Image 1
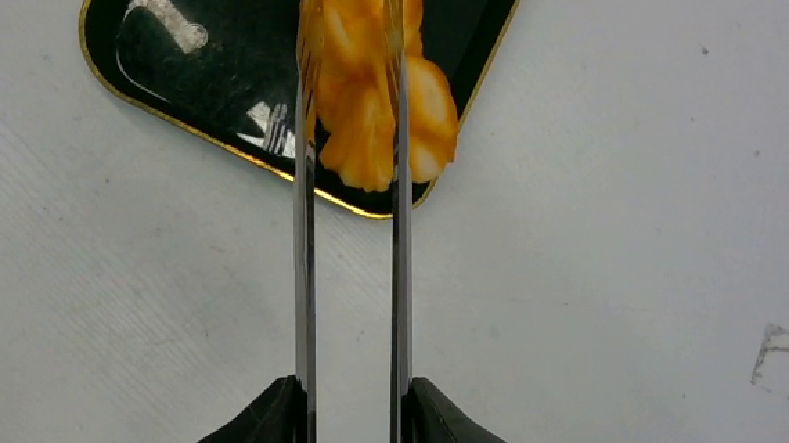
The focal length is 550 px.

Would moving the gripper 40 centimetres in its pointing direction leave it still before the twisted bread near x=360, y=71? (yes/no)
No
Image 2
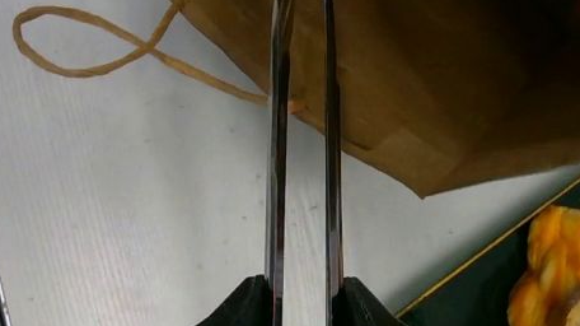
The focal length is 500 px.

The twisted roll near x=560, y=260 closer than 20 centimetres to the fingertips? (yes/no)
No
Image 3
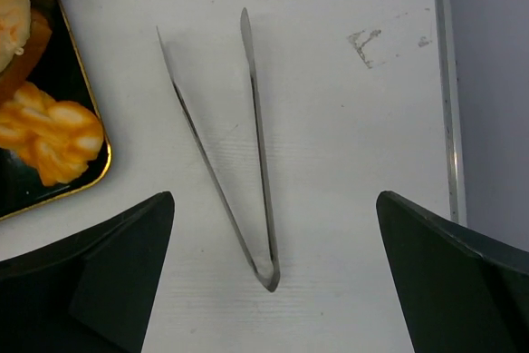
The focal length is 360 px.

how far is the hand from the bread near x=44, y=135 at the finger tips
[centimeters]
25.7
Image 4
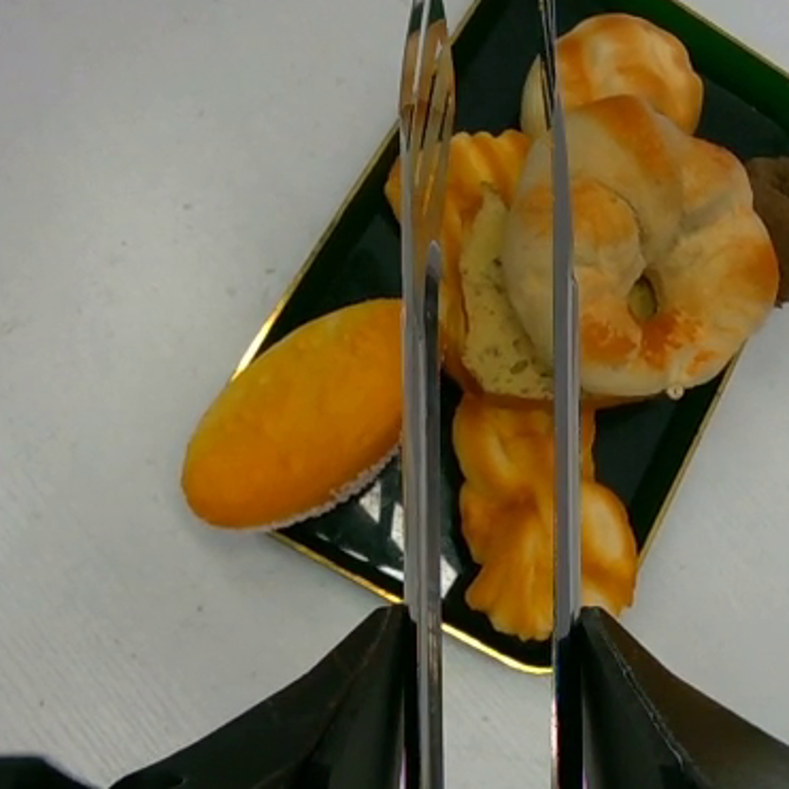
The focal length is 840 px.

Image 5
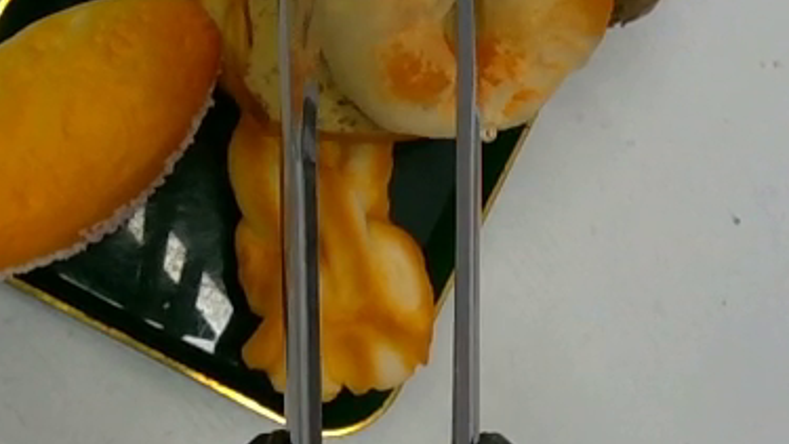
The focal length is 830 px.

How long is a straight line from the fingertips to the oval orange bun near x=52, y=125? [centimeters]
14.5
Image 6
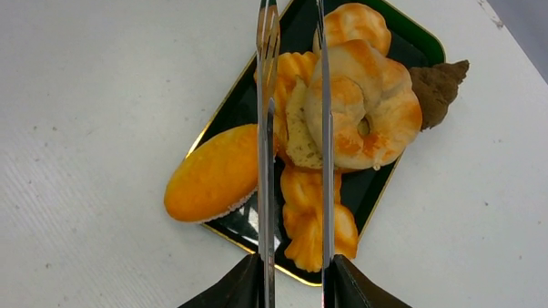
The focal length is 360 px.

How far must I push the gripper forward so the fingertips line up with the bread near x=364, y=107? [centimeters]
16.9
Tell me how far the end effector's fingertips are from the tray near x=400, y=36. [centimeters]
36.4
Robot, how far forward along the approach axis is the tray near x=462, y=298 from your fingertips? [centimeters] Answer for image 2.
10.4
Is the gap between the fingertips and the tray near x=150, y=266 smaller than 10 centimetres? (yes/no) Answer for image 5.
No
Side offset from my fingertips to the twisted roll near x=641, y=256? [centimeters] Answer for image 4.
right by 5.2
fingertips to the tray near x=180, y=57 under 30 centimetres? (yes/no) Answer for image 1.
Yes
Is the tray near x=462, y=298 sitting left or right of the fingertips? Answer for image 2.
right
